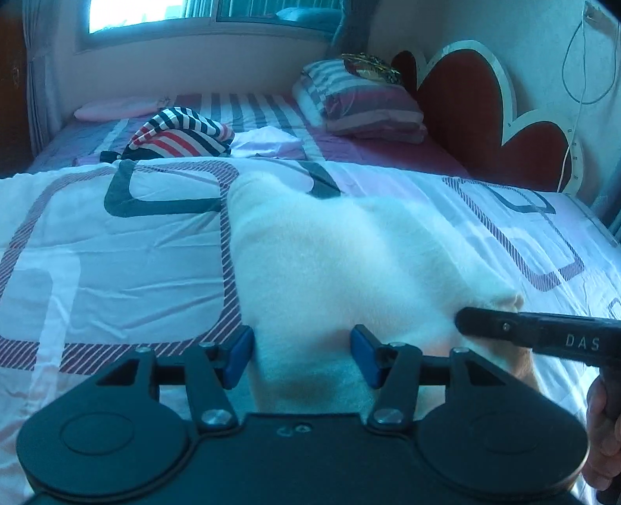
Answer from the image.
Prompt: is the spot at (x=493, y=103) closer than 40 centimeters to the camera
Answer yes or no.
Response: no

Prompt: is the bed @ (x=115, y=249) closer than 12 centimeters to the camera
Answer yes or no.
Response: no

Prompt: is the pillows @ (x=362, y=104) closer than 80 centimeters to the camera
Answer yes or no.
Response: no

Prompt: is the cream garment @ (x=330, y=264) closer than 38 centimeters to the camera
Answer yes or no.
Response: yes

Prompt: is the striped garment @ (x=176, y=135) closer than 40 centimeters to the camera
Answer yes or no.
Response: no

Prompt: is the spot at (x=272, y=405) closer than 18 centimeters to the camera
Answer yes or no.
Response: yes

